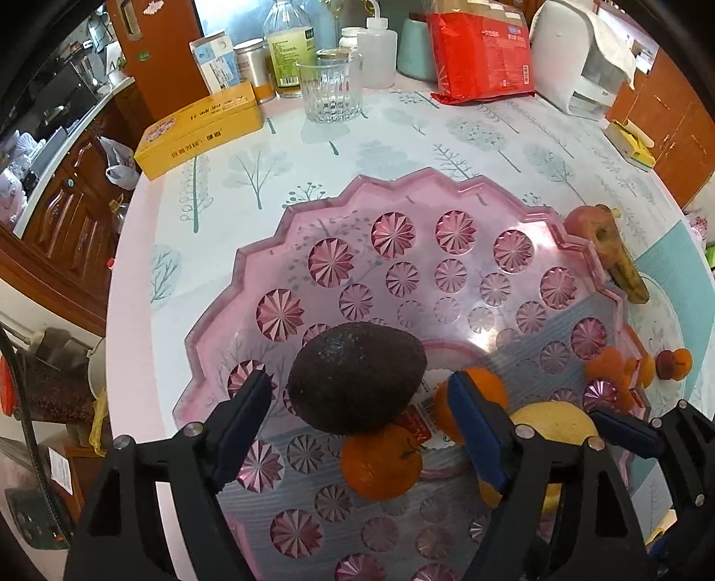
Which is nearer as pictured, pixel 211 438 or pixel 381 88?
pixel 211 438

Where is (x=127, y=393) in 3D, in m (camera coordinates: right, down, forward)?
(-0.202, 0.079, 0.170)

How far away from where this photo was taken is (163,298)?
0.205 metres

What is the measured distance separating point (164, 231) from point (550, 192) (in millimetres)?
441

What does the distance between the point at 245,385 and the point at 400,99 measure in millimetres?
420

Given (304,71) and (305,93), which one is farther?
(305,93)

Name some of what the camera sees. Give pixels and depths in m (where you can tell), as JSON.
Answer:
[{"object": "yellow box", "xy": [201, 129], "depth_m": 0.259}, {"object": "orange", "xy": [380, 465], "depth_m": 0.118}, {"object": "dark avocado", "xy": [357, 375], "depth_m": 0.117}, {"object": "ribbed glass", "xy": [330, 90]}, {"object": "white appliance", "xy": [576, 58]}, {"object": "red package", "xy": [482, 49]}]

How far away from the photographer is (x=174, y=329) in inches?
7.60

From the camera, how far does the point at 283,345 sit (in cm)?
15.1

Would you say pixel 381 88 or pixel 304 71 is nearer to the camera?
pixel 304 71

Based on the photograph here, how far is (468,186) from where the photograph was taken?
0.512 ft

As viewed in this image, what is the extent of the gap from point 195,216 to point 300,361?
216 millimetres

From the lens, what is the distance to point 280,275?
0.488ft

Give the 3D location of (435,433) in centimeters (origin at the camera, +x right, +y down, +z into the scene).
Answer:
(5.1, 8.3, 15.7)

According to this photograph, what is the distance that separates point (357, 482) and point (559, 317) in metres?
0.166

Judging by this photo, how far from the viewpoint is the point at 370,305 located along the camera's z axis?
17.6 cm

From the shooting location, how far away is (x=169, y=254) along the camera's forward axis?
0.223m

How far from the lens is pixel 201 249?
223 mm
